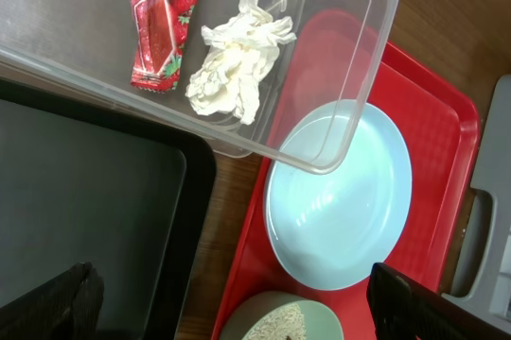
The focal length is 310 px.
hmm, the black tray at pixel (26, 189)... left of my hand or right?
Left
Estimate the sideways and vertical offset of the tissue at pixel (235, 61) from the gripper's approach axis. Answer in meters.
Right by 0.001 m, up by 0.047 m
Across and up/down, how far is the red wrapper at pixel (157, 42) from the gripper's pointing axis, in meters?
Left by 0.052 m, up by 0.059 m
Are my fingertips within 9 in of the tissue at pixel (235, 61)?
Yep
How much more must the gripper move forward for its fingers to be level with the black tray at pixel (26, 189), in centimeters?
10.2 cm
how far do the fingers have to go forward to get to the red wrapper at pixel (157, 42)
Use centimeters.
15.2 cm
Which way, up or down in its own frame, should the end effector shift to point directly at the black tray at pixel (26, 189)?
Down
